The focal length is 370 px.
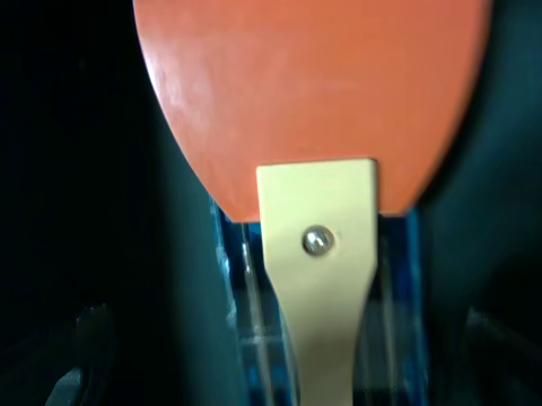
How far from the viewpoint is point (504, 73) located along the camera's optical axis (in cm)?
12.7

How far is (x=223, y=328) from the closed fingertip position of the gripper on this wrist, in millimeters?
64

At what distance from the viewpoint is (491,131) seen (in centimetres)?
13.1

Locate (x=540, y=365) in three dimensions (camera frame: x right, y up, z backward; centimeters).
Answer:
(5.0, -3.0, -6.5)

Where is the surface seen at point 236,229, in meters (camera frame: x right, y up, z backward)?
(-0.012, -0.009, -0.131)

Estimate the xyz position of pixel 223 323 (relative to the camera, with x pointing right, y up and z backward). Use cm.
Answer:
(-2.0, -4.9, -15.1)

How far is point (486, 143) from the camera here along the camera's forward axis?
0.132 metres

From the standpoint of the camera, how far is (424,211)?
13.8 centimetres

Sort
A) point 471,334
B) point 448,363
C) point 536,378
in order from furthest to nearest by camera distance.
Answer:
point 448,363 → point 471,334 → point 536,378

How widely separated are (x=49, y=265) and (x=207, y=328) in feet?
0.210

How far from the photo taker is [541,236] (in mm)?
134

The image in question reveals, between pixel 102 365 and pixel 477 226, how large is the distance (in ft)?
0.434

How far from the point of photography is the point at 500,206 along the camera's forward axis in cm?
13.4

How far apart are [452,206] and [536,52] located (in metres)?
0.061

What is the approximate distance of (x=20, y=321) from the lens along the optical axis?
125mm

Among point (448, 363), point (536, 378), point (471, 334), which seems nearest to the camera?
point (536, 378)

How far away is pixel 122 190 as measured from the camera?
145 millimetres

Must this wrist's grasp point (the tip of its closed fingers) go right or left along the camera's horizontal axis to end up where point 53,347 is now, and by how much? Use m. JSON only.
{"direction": "left", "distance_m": 0.047}

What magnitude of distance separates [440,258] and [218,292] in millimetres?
89

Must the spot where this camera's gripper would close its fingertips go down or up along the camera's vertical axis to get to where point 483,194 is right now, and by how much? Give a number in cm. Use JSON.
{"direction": "up", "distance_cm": 3.8}

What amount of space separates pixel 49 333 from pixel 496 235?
0.145 metres

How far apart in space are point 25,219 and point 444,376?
169mm

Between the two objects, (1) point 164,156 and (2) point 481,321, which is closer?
(2) point 481,321

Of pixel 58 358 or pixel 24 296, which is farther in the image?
pixel 24 296

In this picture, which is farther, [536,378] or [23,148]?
[23,148]

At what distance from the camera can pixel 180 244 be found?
14.7cm

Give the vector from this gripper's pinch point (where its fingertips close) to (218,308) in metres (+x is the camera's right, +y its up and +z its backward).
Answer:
(-0.025, -0.009, -0.055)
